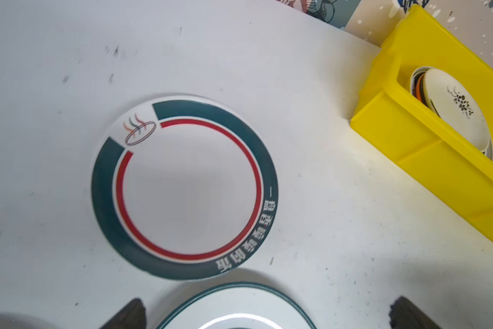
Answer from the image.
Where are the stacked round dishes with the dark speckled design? Inside the yellow container.
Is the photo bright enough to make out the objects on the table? Yes, the lighting is bright enough to see the objects clearly.
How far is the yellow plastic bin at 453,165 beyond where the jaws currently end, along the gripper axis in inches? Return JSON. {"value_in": 9.8}
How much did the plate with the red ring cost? The photo can't tell.
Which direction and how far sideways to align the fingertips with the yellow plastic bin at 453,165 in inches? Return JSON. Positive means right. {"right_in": 10.4}
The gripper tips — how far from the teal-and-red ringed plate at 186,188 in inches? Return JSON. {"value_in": 7.3}
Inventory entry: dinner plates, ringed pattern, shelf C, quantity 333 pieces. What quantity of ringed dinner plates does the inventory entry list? The entry lists 333 pieces.
